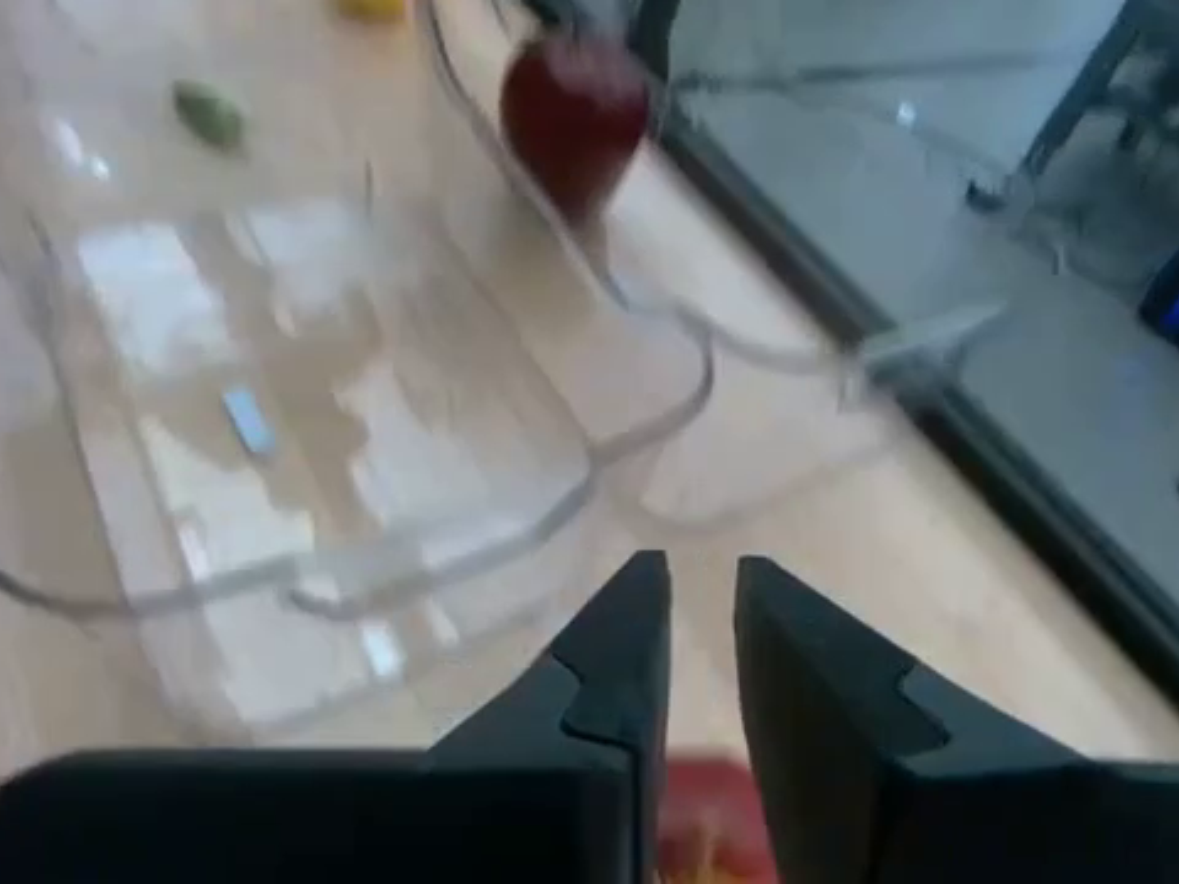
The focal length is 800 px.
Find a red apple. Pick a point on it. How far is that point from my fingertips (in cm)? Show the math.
Where the fingertips would meet: at (710, 583), depth ~ 10.9 cm
Red apple: at (575, 96), depth ~ 34.6 cm
Forward = object depth - fingertip depth = 34.6 - 10.9 = 23.7 cm
Right of the fingertips ~ -3.5 cm
Down from the fingertips ~ -17.2 cm
Straight-line distance = sqrt(forward**2 + right**2 + down**2) = sqrt(23.7**2 + (-3.5)**2 + (-17.2)**2) = 29.5 cm
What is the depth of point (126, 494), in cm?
26.8
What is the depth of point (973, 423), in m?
0.367
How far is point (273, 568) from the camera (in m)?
0.264
